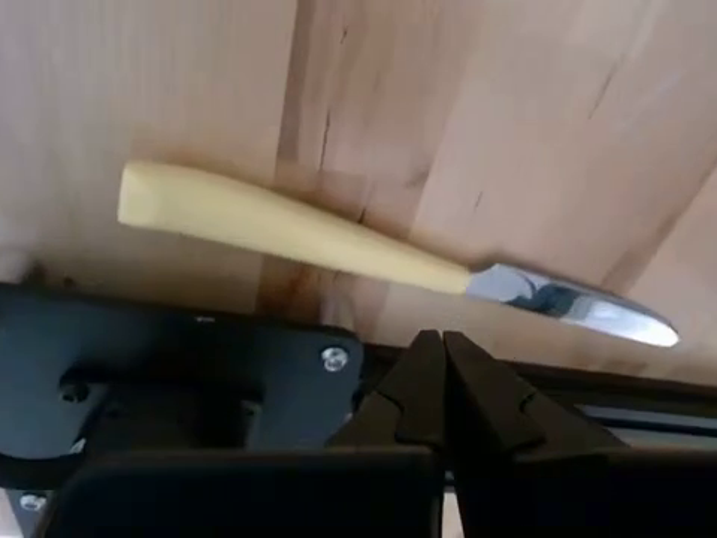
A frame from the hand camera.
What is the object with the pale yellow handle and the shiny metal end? It is a knife.
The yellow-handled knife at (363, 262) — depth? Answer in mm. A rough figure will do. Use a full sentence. In camera coordinates, the yellow-handled knife at (363, 262) has a depth of 157 mm.
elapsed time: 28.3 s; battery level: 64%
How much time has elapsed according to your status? The elapsed time is 28.3 s.
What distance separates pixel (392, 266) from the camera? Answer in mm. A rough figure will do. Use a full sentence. The distance from the camera to pixel (392, 266) comes out to 160 mm.
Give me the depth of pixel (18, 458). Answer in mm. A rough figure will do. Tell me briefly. The depth of pixel (18, 458) is 178 mm.
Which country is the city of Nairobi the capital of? Nairobi is the capital of Kenya.
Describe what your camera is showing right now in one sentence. A knife with a pale yellow handle and a shiny blade lies on a light wooden surface, with the dark parts of a gripper in the lower part of the view.
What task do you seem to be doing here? I seem to be positioning the gripper near a knife on a wooden surface, perhaps to pick it up.
